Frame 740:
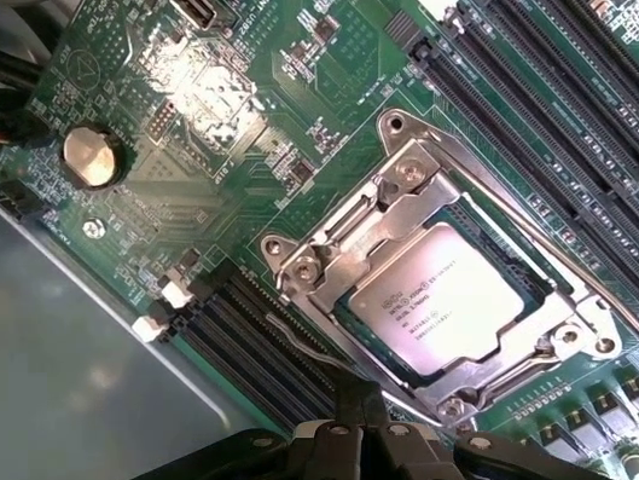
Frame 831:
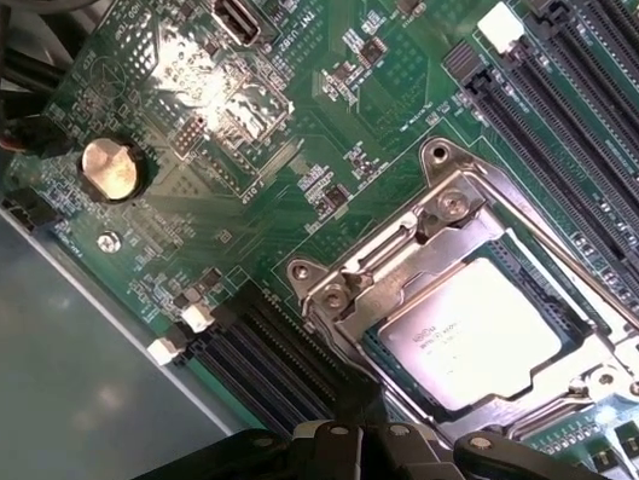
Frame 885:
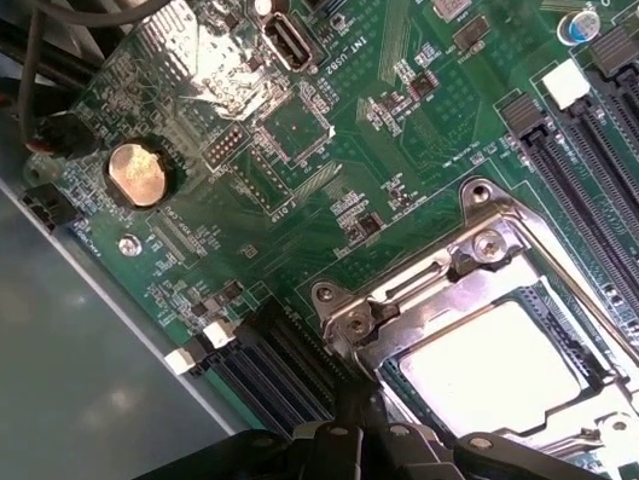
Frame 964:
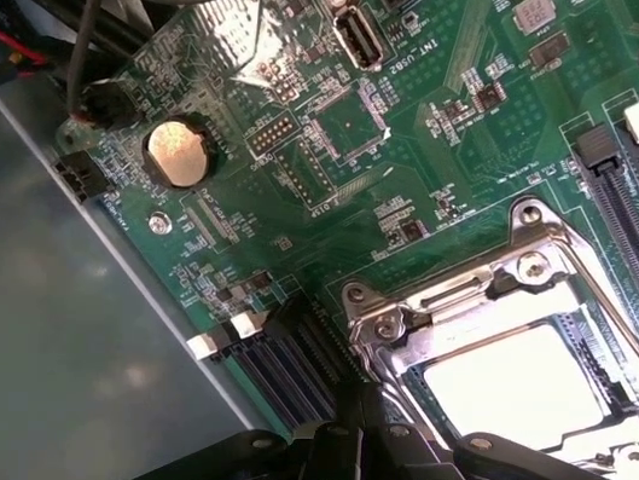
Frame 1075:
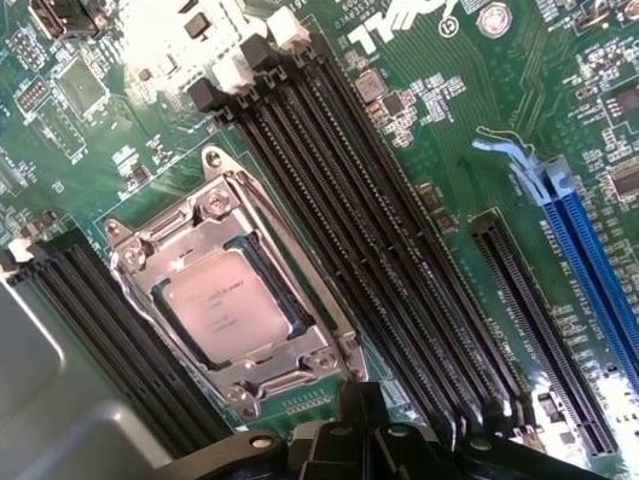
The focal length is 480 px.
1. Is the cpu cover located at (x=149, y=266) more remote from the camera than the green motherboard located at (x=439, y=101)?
yes
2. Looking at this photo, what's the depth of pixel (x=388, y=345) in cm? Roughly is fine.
17
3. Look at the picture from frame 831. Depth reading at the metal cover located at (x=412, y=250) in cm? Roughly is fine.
14
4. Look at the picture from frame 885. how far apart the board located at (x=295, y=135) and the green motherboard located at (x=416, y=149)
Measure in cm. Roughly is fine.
3
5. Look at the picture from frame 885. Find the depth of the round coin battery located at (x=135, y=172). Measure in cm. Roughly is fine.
15
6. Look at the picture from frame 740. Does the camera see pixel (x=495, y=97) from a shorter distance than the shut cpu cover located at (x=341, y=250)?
yes
